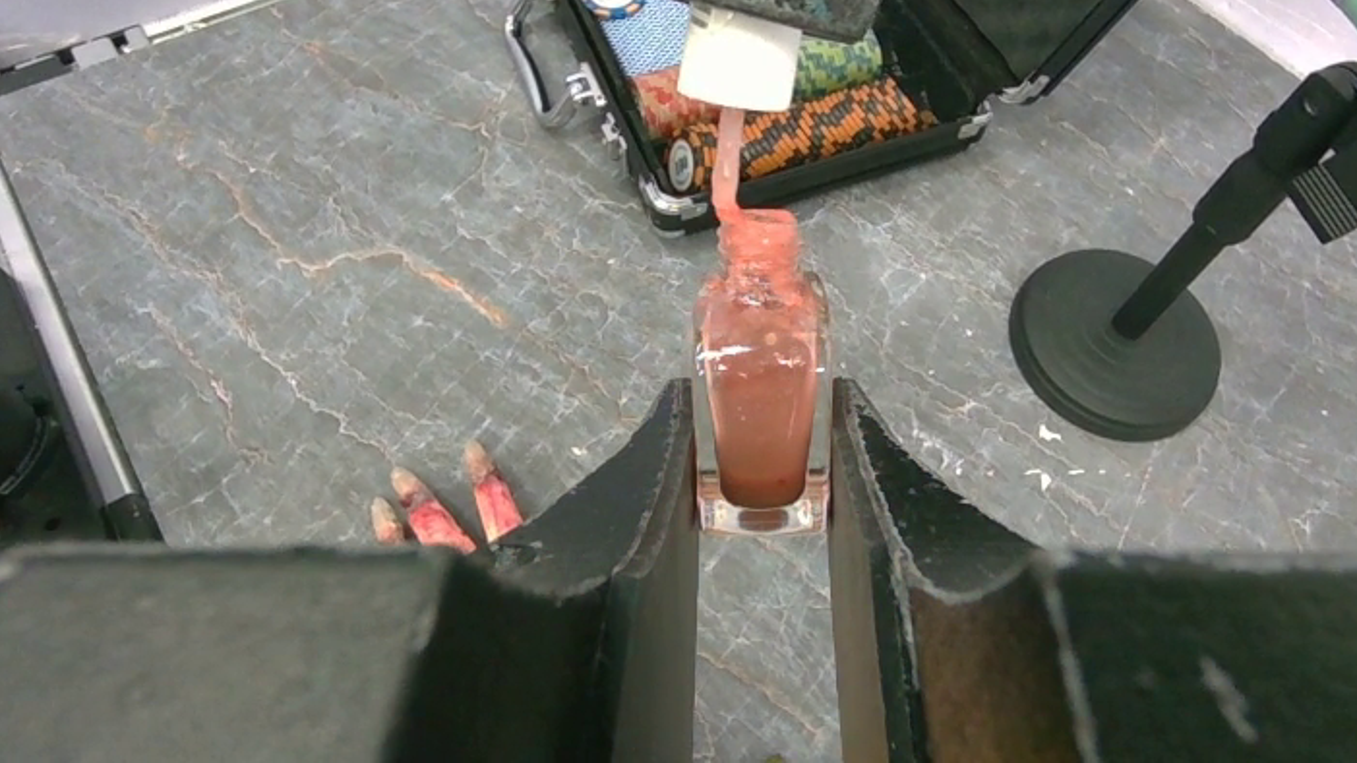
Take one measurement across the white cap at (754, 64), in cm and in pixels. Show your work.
Physical size ≈ 1.5 cm
Endpoints: (685, 50), (793, 72)
Size in pixels = sqrt((793 - 685)^2 + (72 - 50)^2) = 110 px
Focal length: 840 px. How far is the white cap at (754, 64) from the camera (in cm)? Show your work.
Depth = focal length * physical size / size in pixels = 840 * 1.5 / 110 = 11.5 cm
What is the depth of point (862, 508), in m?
0.09
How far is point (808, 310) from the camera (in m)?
0.12
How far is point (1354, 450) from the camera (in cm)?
42.8
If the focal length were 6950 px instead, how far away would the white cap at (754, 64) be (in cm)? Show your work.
Depth = focal length * physical size / size in pixels = 6950 * 1.5 / 110 = 94.8 cm
